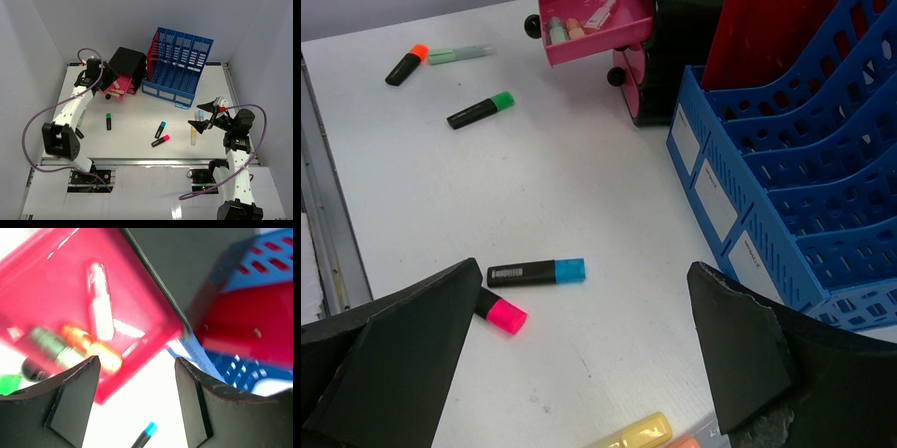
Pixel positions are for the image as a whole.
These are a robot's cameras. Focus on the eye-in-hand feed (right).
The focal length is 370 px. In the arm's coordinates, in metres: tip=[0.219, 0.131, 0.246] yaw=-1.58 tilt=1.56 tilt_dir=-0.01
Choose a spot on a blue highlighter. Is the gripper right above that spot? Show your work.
Blue highlighter: pixel (535, 272)
Spot straight below the gripper: (572, 405)
Offset right in the image ≈ -0.045 m
Offset up in the image ≈ 0.127 m
Image right, in the arm's axes = (cos(yaw), sin(yaw)) = (cos(-1.58), sin(-1.58)) = (-0.009, -1.000)
Image up, in the arm's axes = (-sin(yaw), cos(yaw)) = (1.000, -0.009)
Move = offset right × image right + offset up × image up = -0.045 × (-0.009, -1.000) + 0.127 × (1.000, -0.009) = (0.127, 0.044) m
Goal = tip + move = (0.219, 0.131) + (0.127, 0.044) = (0.346, 0.175) m
Length of the move = √(0.127² + 0.044²) = 0.134 m
Lined up (within 0.02 m)? 0.134 ≥ 0.02, so no
